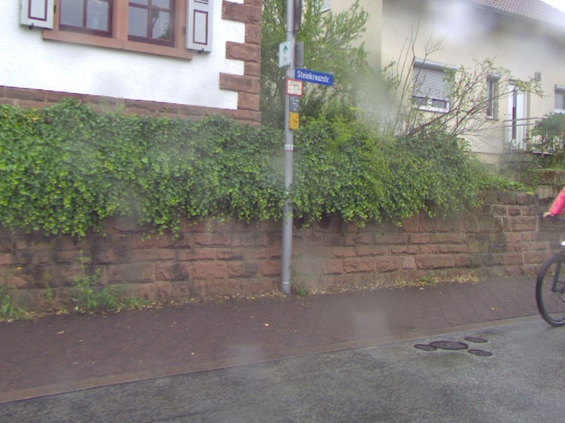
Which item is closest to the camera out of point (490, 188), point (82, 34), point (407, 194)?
point (82, 34)

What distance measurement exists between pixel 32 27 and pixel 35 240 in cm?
339

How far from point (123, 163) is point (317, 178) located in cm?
272

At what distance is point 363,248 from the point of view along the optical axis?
323 inches

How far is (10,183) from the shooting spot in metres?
5.28

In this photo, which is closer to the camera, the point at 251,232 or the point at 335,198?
the point at 251,232

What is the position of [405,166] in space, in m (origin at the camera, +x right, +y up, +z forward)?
(1.74, 0.65, 8.59)

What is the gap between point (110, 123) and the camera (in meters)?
6.05

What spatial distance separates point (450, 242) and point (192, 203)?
4.63m

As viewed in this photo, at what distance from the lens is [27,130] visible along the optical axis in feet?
17.7

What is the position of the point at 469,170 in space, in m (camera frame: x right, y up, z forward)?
(2.98, 0.66, 9.79)

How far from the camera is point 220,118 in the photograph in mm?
6957

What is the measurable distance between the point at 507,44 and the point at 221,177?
14787 mm

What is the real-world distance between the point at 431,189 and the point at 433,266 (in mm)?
1089

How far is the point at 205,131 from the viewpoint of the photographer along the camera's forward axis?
22.4 feet

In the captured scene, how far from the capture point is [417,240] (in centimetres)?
891

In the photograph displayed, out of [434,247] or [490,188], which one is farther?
[490,188]

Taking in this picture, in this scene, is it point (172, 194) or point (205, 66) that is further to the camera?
point (205, 66)

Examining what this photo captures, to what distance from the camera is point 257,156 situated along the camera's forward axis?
704cm

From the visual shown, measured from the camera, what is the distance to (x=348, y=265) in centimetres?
795

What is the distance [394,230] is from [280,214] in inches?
86.5

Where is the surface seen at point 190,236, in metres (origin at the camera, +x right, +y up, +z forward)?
(-1.08, -0.28, 6.57)

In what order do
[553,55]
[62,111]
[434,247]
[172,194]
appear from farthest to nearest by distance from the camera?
1. [553,55]
2. [434,247]
3. [172,194]
4. [62,111]
